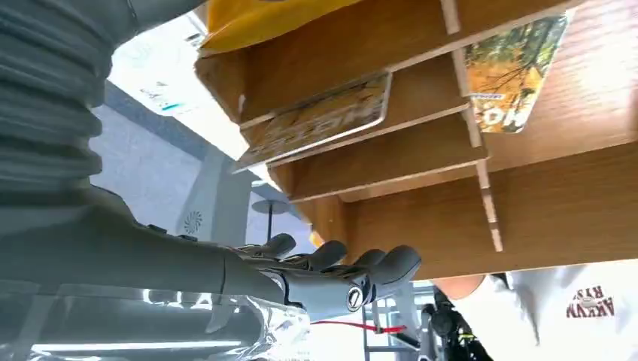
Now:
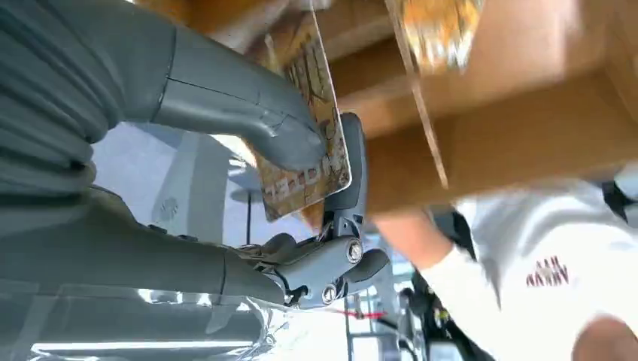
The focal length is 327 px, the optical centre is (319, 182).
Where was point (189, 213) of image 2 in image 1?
[213, 225]
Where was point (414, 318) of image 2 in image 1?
[436, 337]
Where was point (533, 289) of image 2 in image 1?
[574, 322]
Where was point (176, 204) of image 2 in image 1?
[200, 217]
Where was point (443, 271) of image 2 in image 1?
[474, 302]
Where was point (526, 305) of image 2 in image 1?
[565, 339]
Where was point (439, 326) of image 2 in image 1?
[463, 345]
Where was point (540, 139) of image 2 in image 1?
[610, 208]
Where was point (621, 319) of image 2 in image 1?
out of view
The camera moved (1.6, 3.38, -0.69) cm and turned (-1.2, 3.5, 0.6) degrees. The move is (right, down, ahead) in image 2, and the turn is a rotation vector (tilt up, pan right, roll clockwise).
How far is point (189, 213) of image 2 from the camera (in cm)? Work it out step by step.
Match in image 1: (213, 225)
Lens distortion: small
Corrected for the turn = (213, 225) rotated by (1.2, -3.5, -0.6) degrees = (191, 220)
Disparity in y = 220 − 213 = 7 px, too small to triangulate
Estimated depth ≈ 122.9 cm
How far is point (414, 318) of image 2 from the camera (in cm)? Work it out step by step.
Match in image 1: (436, 337)
Lens distortion: small
Corrected for the turn = (436, 337) rotated by (1.2, -3.5, -0.6) degrees = (414, 325)
Disparity in y = 325 − 318 = 7 px, too small to triangulate
Estimated depth ≈ 186.3 cm
